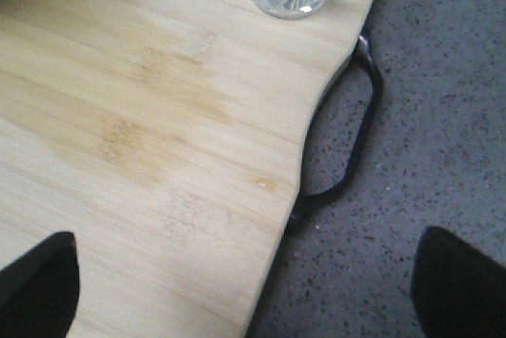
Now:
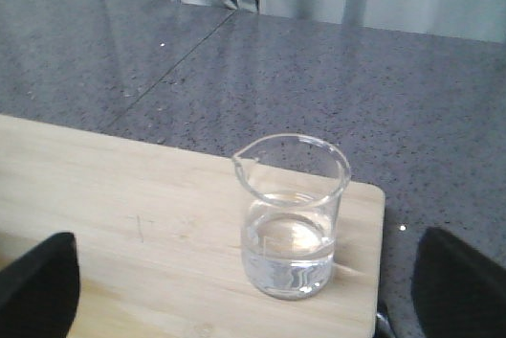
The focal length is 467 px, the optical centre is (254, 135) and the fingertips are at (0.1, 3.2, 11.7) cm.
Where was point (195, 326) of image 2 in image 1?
[201, 33]
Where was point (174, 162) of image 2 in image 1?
out of view
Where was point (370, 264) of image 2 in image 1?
out of view
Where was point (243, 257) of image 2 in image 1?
out of view
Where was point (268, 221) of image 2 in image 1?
out of view
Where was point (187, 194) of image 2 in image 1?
out of view
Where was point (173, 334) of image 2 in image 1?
[182, 38]
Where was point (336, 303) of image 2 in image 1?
[325, 24]
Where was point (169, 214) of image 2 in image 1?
out of view
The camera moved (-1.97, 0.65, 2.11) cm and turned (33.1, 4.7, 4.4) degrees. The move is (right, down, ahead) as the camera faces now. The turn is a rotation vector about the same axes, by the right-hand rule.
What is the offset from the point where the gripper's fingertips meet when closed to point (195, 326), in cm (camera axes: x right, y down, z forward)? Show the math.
Same point in image 1: (201, 33)
Lens distortion: small
Corrected for the turn = (201, 33) rotated by (-33.1, -4.7, -4.4) degrees = (160, 319)
Shift in x = 160 - 195 = -35 px
Pixels from centre = 160 - 254 = -94 px
Depth = (focal length * move right - pixels from centre * move ahead) / shift = (467 * (-1.97) - (-94) * 2.11) / (-35) = (-919.99 - (-198.34)) / (-35) = -721.65 / (-35) = 20.6 cm
Right of the camera = (x - centre x) * depth / focal length = (195 - 254) * 20.6 / 467 = -2.6 cm
Down from the camera = (y - centre y) * depth / focal length = (326 - 135) * 20.6 / 467 = 8.4 cm
Offset = (right, down, depth) - fingertips = (-2.6, 8.4, 20.6) - (0.1, 3.2, 11.7) = (-2.7, 5.2, 8.9) cm
Between the fingers? no
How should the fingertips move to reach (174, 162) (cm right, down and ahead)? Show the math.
Same point in image 1: out of view, so can't triangulate
Depth: about 29.8 cm
Right of the camera = (x - centre x) * depth / focal length = (174 - 254) * 29.8 / 467 = -5.1 cm
Down from the camera = (y - centre y) * depth / focal length = (162 - 135) * 29.8 / 467 = 1.7 cm
Offset = (right, down, depth) - fingertips = (-5.1, 1.7, 29.8) - (0.1, 3.2, 11.7) = (-5.2, -1.5, 18.1) cm
Between the fingers? no
